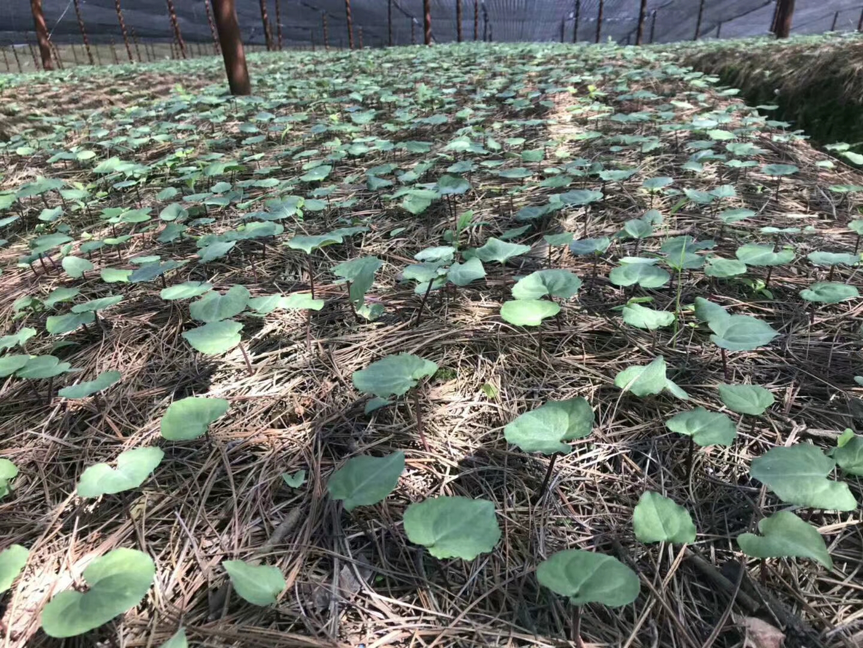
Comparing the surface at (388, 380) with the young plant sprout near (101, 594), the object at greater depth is the surface at (388, 380).
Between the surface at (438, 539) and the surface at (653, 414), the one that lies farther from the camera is the surface at (653, 414).
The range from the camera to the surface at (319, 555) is 12.4 in.
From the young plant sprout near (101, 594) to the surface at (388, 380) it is 7.3 in.
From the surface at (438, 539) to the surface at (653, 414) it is 7.1 in.
